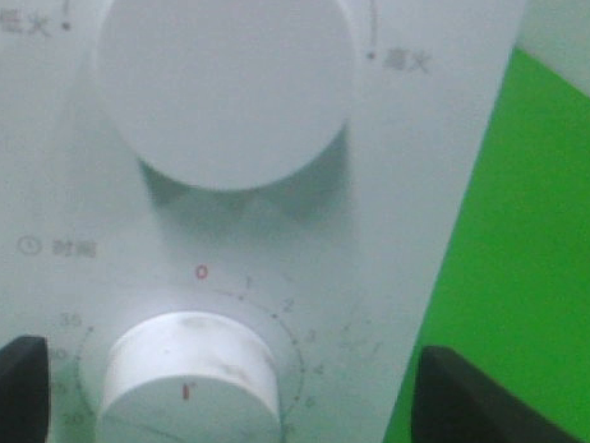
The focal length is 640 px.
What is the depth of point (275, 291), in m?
0.13
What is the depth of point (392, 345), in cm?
13.6
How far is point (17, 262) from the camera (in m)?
0.12
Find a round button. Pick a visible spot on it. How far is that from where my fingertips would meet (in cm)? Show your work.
Where the fingertips would meet: at (240, 385), depth ~ 12.0 cm
Round button: at (229, 51), depth ~ 8.6 cm
Forward = object depth - fingertip depth = 8.6 - 12.0 = -3.4 cm
Right of the fingertips ~ -0.2 cm
Down from the fingertips ~ -5.4 cm
Distance = sqrt(forward**2 + right**2 + down**2) = sqrt((-3.4)**2 + (-0.2)**2 + (-5.4)**2) = 6.4 cm
